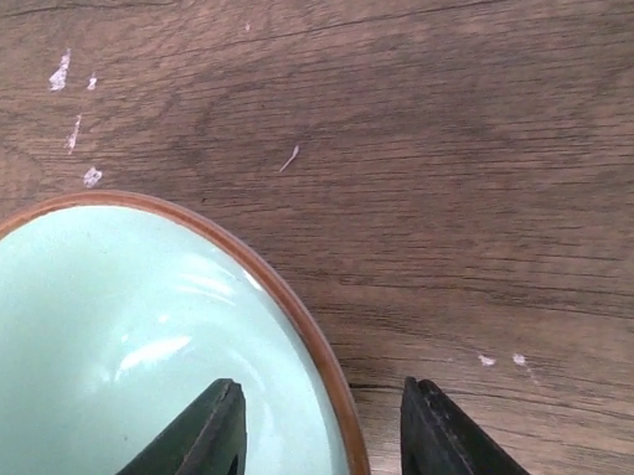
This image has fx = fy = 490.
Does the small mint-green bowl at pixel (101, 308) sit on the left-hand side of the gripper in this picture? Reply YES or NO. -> YES
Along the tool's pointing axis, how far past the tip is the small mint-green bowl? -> Approx. 4.4 cm
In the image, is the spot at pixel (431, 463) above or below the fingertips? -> Below
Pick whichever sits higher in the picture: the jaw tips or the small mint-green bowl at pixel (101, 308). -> The small mint-green bowl at pixel (101, 308)
